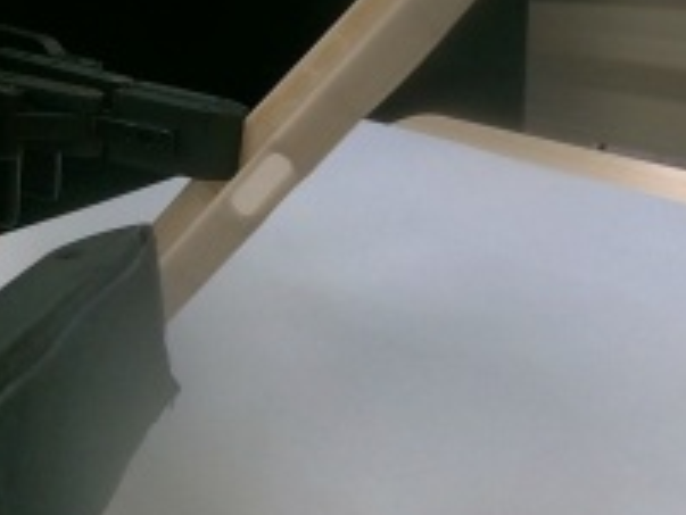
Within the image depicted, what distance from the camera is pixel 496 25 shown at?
1403mm

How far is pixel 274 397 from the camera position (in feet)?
1.15

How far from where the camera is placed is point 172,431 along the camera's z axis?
341 millimetres

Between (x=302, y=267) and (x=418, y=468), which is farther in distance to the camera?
(x=302, y=267)

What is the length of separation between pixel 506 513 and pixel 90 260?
0.735 ft

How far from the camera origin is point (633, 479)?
0.894 ft

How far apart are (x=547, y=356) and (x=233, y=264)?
215mm

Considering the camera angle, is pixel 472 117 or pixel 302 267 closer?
pixel 302 267

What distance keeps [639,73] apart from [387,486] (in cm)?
151.8

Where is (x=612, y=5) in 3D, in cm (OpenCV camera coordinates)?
(59.9, -56.2, 155.3)

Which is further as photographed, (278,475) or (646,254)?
(646,254)

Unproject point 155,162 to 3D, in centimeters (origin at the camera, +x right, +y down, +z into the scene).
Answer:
(-5.7, -3.0, 23.5)

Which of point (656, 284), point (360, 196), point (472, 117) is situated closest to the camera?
point (656, 284)

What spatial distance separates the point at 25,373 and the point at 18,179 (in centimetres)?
19.0

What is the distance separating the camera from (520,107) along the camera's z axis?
4.747ft

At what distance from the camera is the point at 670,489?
265 millimetres

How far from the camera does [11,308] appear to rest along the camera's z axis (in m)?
0.08

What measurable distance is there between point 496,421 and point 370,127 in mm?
408

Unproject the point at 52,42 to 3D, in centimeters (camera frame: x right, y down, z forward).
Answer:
(-10.0, -7.6, 26.8)

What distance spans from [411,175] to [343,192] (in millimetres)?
55

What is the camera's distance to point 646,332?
0.35m

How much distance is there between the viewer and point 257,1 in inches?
61.46

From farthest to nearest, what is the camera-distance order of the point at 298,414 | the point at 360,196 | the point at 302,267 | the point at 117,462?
the point at 360,196 → the point at 302,267 → the point at 298,414 → the point at 117,462
